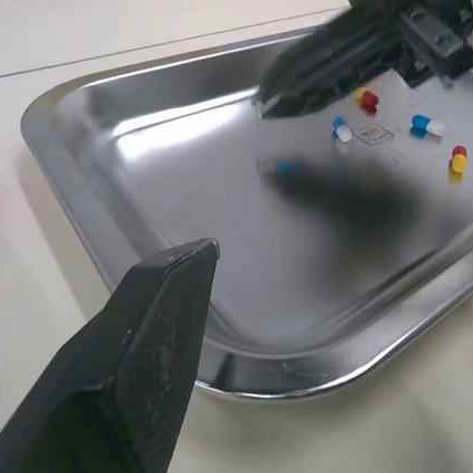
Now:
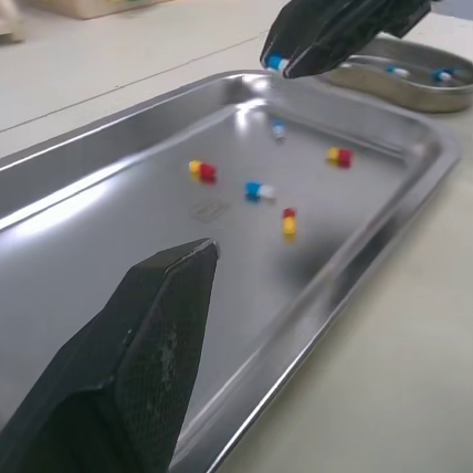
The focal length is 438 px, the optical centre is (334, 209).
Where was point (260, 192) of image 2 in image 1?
[428, 127]
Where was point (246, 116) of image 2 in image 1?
hidden
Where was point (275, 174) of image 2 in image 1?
[444, 114]
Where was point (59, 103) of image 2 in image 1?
[236, 21]
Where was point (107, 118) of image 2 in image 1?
[284, 33]
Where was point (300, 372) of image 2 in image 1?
[464, 307]
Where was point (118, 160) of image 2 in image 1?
hidden
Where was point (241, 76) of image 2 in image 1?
hidden
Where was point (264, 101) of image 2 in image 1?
hidden
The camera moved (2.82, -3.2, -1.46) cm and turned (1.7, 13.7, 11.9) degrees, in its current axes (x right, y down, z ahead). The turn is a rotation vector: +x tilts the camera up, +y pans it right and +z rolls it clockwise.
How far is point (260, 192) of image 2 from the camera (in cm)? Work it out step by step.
Same point in image 1: (428, 127)
Lens distortion: small
With the camera's turn undone = (428, 127) rotated by (-1.7, -13.7, -11.9) degrees = (305, 135)
Disparity in y = 135 - 192 = -57 px
Pixels from centre = 135 - 209 = -74 px
Depth = (focal length × move down - pixels from centre × move ahead) / disparity = (438 × (-3.2) - (-74) × (-1.46)) / (-57) = (-1401.6 - 108.04) / (-57) = -1509.64 / (-57) = 26.5 cm
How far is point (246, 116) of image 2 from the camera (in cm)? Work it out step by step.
Same point in image 1: hidden, so can't triangulate
Depth ≈ 35.5 cm
